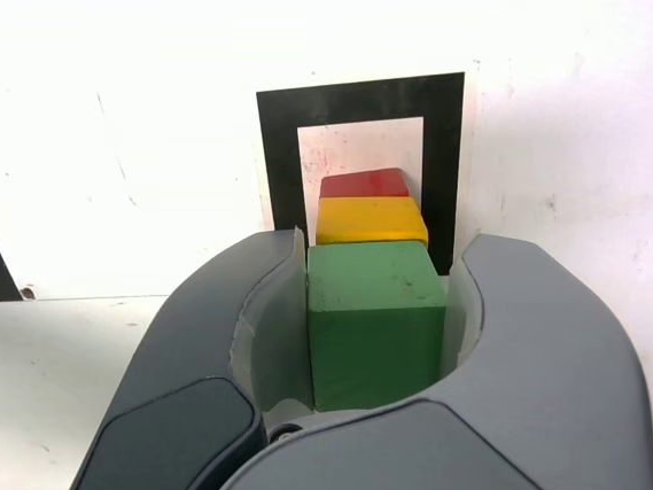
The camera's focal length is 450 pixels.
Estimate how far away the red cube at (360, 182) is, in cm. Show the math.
Real size ≈ 4.2 cm
Edge pixels: (320, 183), (405, 182)
Apparent size = √((405 − 320)² + (183 − 182)²) = 85 px
Distance from the camera = focal length × real size ÷ apparent size = 450 × 4.2 ÷ 85 = 22.2 cm
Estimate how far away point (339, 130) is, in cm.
22.1
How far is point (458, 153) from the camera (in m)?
0.222
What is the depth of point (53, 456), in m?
0.360
